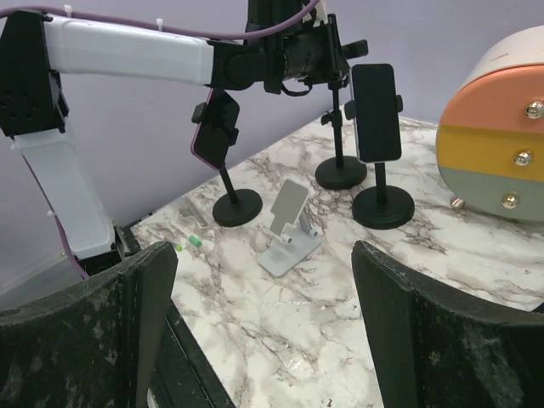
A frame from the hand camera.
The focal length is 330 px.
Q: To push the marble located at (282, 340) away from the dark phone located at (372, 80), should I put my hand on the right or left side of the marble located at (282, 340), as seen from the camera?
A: right
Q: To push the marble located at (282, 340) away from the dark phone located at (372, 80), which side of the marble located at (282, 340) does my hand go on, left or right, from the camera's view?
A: right
